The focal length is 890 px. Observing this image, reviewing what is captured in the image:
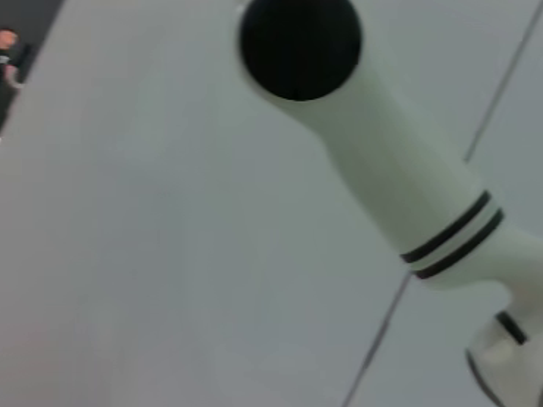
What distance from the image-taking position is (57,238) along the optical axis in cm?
72.8

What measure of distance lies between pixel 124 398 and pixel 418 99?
0.342 meters

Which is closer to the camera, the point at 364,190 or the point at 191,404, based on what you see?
the point at 364,190

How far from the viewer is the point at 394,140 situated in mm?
415

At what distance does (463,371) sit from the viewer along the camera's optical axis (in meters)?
0.736

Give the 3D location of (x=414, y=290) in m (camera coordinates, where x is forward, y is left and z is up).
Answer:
(0.731, -0.119, -0.072)

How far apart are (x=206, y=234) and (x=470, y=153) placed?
0.227 meters

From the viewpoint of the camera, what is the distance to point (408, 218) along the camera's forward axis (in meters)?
0.429

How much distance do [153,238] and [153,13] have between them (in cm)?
17.9

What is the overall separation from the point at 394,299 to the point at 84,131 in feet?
0.933

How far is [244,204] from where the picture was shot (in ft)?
2.391

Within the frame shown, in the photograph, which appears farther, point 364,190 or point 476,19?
point 476,19

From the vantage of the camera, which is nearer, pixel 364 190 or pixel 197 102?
pixel 364 190

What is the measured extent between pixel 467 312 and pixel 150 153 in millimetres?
292

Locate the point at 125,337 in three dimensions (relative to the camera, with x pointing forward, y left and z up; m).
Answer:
(0.733, 0.117, -0.108)

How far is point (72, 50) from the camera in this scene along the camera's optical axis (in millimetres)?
718

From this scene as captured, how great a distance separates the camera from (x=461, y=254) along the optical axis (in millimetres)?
435

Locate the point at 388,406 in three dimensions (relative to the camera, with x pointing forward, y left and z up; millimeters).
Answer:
(738, -98, -170)

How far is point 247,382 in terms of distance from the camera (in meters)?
0.737

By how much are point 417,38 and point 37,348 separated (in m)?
0.394

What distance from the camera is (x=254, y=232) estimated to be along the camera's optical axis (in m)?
0.730
